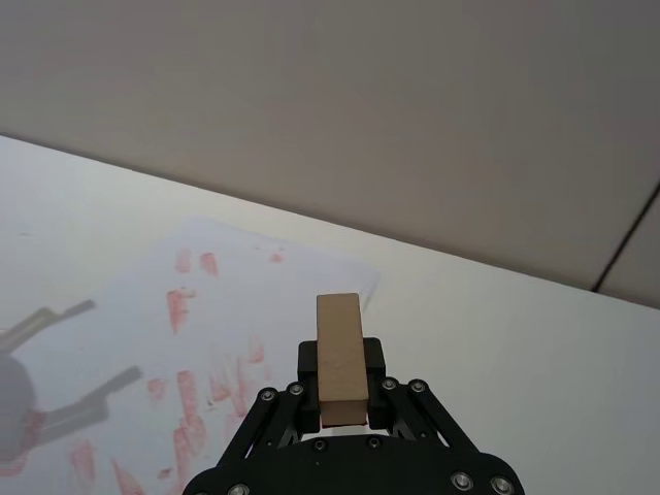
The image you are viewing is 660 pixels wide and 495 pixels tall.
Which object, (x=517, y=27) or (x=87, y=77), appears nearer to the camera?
(x=517, y=27)

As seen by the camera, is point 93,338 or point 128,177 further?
point 128,177

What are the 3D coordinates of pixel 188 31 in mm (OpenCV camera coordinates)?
(-141, -213, 395)

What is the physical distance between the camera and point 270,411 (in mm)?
137

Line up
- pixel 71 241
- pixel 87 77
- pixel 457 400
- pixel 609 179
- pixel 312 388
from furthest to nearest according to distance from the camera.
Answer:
pixel 87 77 > pixel 71 241 > pixel 609 179 > pixel 457 400 > pixel 312 388

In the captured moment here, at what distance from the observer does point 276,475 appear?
3.93 inches

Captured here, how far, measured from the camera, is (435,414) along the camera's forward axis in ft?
0.43

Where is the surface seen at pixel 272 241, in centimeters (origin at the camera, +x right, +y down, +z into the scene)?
(-5.8, -0.6, 39.9)

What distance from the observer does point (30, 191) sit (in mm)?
442

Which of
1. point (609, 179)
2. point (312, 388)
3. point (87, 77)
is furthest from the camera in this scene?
point (87, 77)

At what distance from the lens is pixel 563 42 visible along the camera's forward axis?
0.30 metres

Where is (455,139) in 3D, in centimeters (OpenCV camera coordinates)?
(11.1, -9.7, 36.4)

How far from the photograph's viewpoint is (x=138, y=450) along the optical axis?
0.25 meters

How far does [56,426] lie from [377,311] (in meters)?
0.24

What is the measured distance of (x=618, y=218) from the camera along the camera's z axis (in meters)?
0.35

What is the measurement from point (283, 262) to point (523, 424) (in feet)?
0.76

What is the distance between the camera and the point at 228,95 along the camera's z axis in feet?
1.37

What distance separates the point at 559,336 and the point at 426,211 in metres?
0.16

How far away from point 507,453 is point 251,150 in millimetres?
362

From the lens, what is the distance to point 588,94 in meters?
0.31

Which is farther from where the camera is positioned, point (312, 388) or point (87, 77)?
point (87, 77)

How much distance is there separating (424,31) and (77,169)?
417 mm
